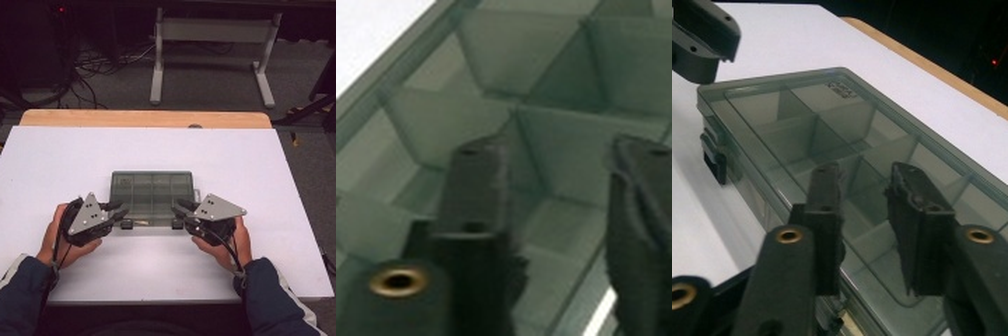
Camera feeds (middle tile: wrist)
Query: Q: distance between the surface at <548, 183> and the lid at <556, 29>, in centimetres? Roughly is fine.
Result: It's about 6 centimetres.
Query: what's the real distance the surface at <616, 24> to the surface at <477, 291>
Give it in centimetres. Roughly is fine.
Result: Around 15 centimetres, point to point.
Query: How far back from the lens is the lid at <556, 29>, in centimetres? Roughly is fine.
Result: Around 23 centimetres.
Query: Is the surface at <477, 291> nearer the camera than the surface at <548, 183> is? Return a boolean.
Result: true
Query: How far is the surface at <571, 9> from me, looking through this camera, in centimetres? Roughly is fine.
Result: Looks like 25 centimetres.
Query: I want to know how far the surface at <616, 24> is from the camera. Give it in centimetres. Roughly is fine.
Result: Close to 21 centimetres.
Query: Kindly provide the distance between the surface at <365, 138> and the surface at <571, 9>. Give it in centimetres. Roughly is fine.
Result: 9 centimetres
